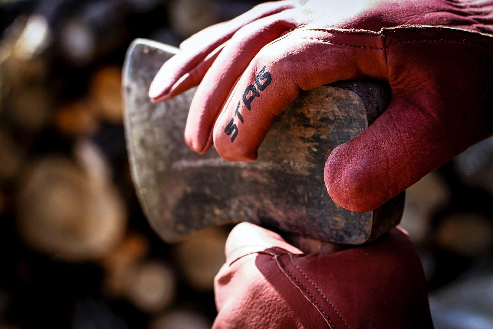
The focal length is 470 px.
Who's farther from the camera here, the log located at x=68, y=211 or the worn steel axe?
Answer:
log
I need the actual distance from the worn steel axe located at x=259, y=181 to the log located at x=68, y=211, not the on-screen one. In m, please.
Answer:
0.403
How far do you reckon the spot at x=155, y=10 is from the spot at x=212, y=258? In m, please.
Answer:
0.336
